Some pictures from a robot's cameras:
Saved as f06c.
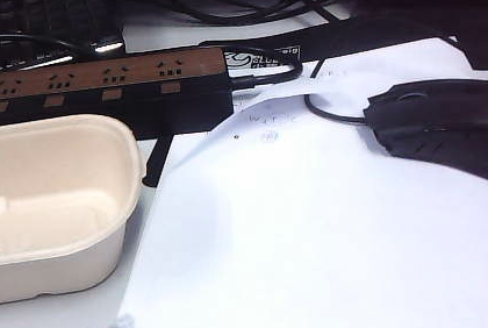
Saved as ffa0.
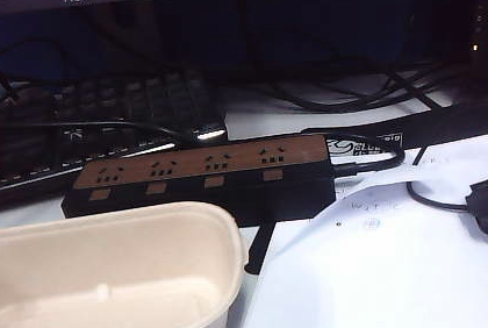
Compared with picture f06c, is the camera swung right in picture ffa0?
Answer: No.
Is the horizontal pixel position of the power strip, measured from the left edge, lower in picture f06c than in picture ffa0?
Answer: Yes.
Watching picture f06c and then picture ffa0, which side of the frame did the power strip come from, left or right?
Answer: Left.
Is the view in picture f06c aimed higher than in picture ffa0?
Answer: No.
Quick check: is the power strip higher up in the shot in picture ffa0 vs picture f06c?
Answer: No.
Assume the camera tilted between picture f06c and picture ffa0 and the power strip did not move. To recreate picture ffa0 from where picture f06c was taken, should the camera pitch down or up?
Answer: Up.
